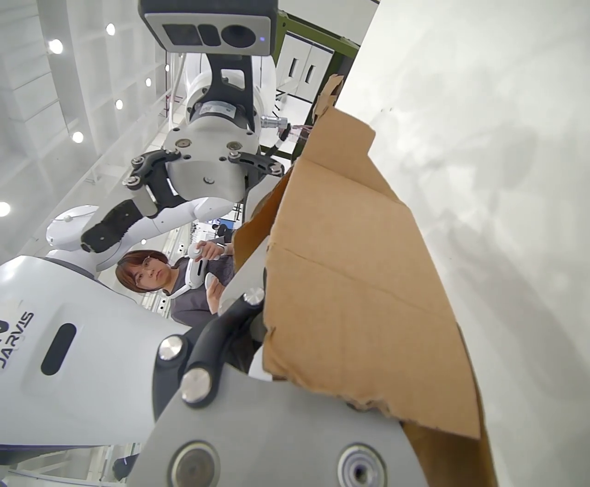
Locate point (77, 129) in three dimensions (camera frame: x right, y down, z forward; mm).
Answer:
(-4115, -2032, 4078)

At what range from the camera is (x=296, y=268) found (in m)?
0.072

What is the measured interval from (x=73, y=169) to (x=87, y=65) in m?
1.998

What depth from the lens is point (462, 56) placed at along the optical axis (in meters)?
0.198

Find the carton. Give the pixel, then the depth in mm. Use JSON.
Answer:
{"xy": [350, 286], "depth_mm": 72}

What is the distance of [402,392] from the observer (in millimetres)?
54

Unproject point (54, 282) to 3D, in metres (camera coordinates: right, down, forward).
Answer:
(-0.359, 0.078, 0.320)

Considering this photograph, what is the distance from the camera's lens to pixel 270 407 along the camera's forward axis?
54 mm

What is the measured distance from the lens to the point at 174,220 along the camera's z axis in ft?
1.607

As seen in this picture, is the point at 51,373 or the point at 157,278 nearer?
the point at 51,373

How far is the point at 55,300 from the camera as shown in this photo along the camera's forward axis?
0.300 m

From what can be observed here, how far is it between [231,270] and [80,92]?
543.2cm

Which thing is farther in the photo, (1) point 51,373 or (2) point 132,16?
(2) point 132,16

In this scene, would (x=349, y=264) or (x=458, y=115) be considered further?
(x=458, y=115)

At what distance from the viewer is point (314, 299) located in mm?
66

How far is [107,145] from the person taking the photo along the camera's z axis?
478.9cm

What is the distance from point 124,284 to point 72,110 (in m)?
5.205

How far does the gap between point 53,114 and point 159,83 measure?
3006mm
